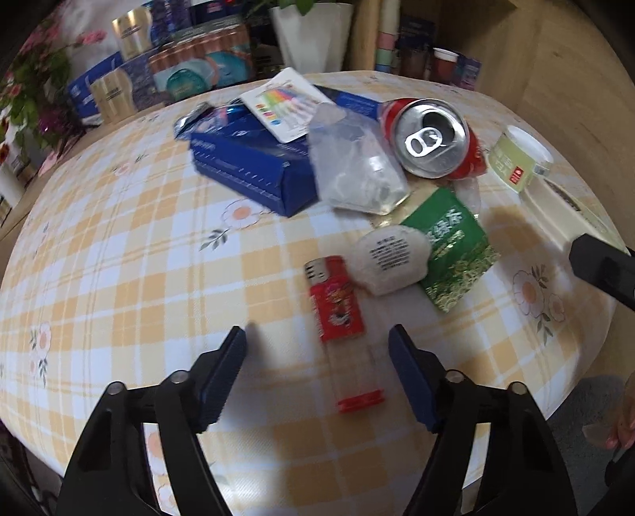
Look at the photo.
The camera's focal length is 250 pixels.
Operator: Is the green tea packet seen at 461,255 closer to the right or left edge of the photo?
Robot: right
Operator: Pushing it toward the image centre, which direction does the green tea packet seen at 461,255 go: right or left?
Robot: left
